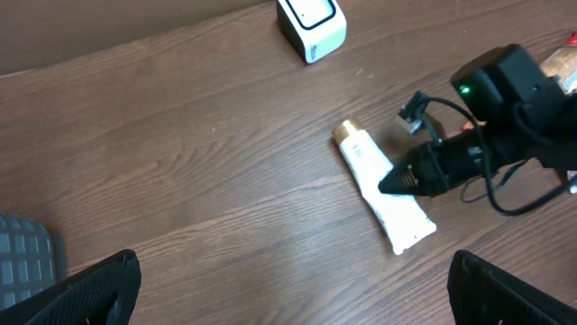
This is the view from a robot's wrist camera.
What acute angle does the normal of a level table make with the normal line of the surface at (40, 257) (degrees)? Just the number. 78
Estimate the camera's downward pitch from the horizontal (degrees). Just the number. 74
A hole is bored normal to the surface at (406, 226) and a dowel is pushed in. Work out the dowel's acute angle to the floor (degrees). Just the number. 83
